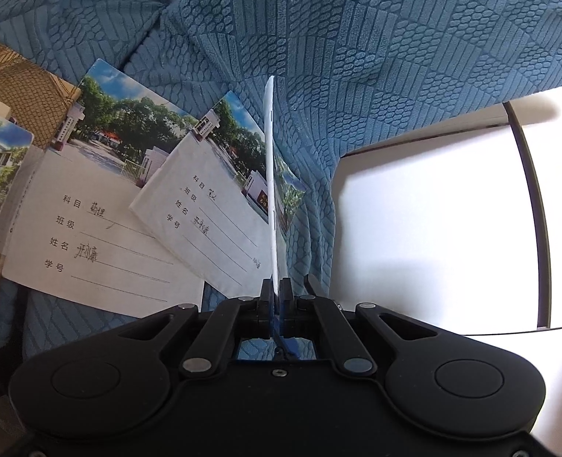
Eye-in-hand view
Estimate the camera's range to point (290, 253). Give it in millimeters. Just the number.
351
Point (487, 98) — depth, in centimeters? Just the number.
27.9
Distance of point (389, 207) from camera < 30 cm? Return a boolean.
False
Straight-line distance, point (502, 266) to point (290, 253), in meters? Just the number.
0.333
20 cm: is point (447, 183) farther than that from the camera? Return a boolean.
True
